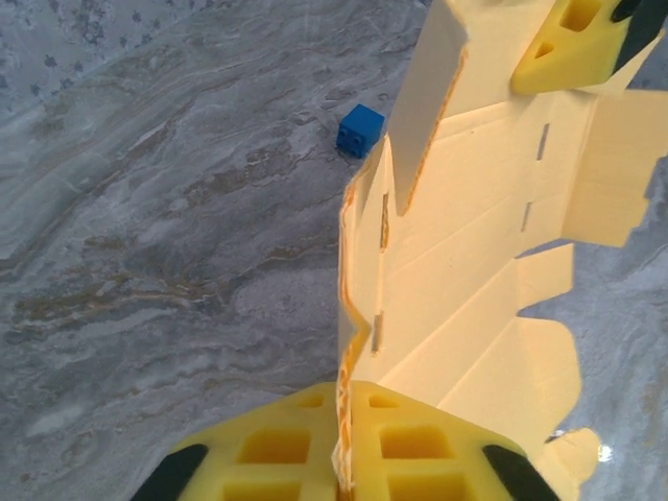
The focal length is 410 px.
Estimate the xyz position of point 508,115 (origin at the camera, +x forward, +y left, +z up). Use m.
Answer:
(0.172, -0.072, 0.057)

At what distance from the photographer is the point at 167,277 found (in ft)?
1.084

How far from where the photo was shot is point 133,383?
0.285 m

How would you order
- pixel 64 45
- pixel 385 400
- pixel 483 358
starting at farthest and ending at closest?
pixel 64 45 → pixel 483 358 → pixel 385 400

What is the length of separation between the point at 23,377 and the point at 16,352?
0.067 feet

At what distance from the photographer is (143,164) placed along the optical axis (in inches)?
15.22

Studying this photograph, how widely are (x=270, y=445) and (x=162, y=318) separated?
0.271m

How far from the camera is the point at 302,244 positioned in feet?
1.192

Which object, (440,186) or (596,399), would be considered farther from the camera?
(596,399)

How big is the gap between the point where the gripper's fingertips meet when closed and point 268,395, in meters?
0.219

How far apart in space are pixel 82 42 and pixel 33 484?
42.5cm

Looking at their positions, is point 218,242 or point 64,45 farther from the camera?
point 64,45

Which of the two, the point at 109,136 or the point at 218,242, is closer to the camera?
the point at 218,242

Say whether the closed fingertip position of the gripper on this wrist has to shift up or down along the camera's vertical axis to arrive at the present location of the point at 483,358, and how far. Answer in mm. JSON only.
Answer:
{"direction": "down", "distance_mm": 28}

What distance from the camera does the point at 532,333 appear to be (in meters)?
0.301

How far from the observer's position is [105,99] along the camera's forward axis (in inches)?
16.68

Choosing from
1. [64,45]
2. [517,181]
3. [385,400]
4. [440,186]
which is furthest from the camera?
[64,45]

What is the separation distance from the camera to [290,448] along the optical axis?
72 millimetres

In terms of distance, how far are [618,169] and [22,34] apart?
1.686ft

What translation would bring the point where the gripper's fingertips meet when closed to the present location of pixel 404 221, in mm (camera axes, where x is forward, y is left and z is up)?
(49, -21, 45)

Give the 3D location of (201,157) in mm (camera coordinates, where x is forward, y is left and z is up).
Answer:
(401, 134, 92)

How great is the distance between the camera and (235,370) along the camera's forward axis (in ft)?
0.983

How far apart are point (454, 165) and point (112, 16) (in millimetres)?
478

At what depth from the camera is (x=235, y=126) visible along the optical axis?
42.7 cm

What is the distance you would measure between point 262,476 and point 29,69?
1.659ft

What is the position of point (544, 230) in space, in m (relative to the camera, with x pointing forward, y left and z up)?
(0.256, -0.129, 0.013)

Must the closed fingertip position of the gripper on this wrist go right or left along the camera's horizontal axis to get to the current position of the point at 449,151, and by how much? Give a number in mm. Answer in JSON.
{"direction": "right", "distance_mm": 39}
